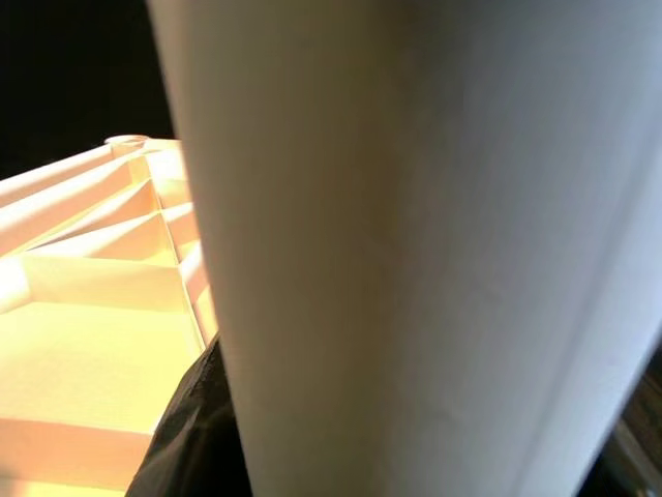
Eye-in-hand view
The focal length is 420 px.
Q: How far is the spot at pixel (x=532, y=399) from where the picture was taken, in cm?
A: 5.6 centimeters
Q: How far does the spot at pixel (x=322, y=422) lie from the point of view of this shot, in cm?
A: 6.1 centimeters
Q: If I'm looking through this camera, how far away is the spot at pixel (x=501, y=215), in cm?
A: 4.6 centimeters
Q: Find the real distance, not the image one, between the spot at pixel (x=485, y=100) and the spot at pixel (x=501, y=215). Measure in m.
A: 0.013 meters
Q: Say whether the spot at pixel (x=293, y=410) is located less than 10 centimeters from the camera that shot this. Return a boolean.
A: True
